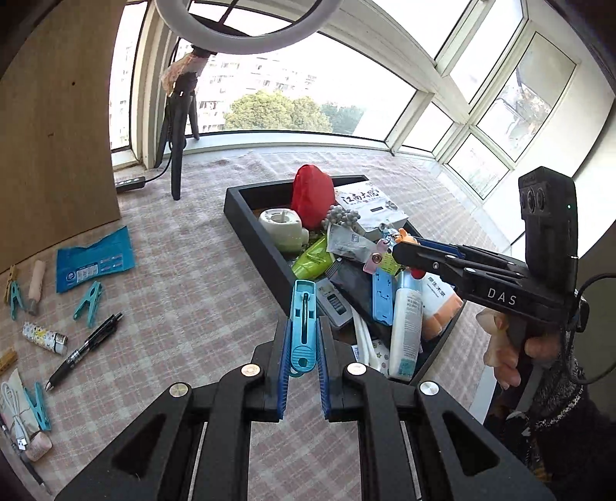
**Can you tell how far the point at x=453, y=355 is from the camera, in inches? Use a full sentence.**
The camera sees the point at x=453, y=355 at a depth of 14 inches.

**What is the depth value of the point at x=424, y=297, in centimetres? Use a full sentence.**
From where the picture was taken, the point at x=424, y=297 is about 31 centimetres away.

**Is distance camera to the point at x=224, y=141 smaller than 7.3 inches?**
no

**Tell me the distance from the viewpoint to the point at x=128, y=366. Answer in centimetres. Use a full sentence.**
Along the camera's viewing axis, the point at x=128, y=366 is 17 centimetres out.

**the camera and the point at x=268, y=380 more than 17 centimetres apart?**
no

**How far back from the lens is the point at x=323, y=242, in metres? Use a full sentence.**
Measured from the camera, the point at x=323, y=242 is 0.34 metres away.

